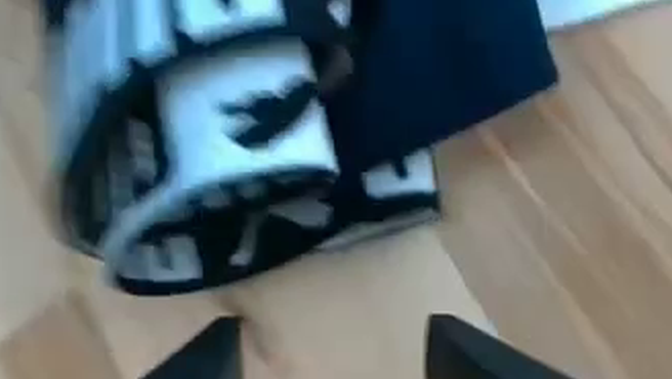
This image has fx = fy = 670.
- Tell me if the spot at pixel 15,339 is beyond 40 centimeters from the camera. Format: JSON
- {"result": false}
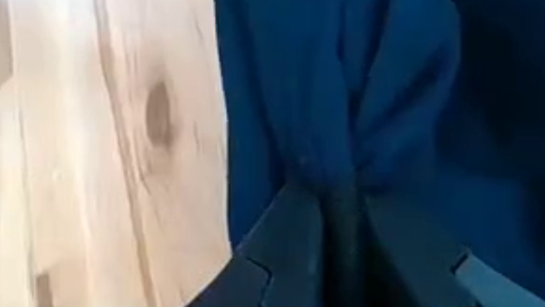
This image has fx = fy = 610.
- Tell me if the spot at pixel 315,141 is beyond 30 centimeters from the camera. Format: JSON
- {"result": false}
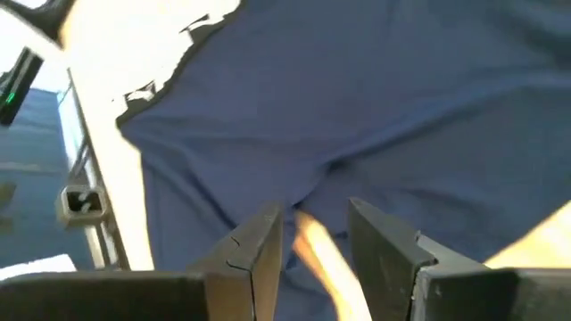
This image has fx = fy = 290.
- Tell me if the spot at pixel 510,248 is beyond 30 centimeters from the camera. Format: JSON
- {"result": false}
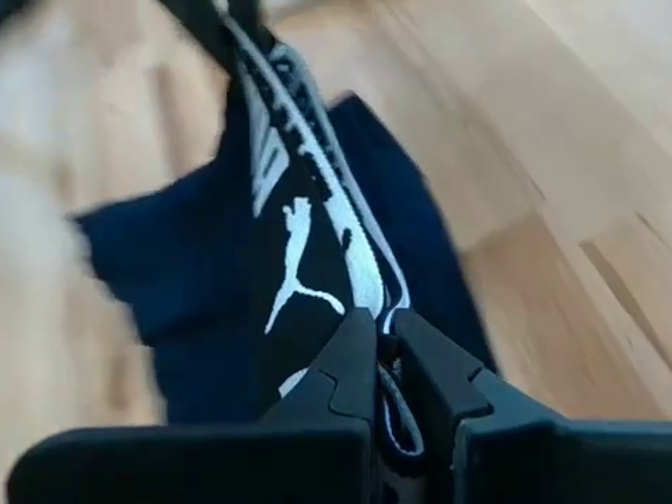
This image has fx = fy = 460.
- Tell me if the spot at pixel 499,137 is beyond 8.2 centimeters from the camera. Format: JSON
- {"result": true}
